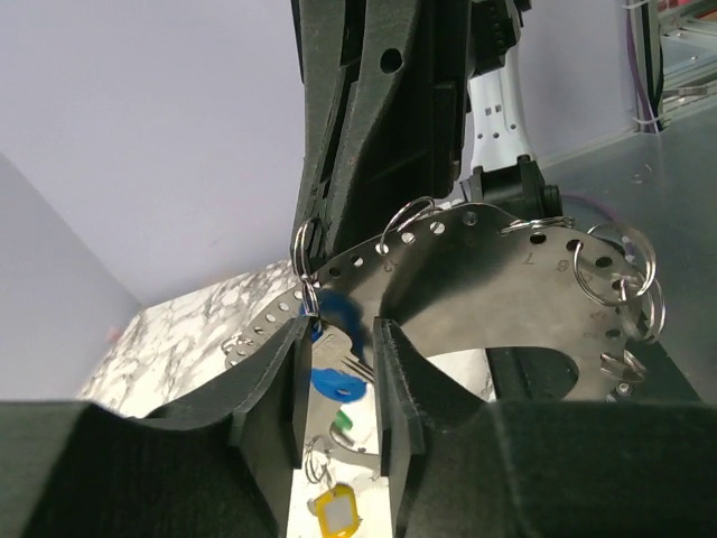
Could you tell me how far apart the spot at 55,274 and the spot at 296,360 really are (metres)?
0.897 metres
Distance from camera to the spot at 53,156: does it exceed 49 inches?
nope
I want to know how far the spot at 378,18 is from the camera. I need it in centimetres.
15.8 centimetres
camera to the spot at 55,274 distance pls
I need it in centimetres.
81.6 centimetres
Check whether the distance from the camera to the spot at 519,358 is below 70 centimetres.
yep
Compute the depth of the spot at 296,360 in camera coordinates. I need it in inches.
4.5 inches
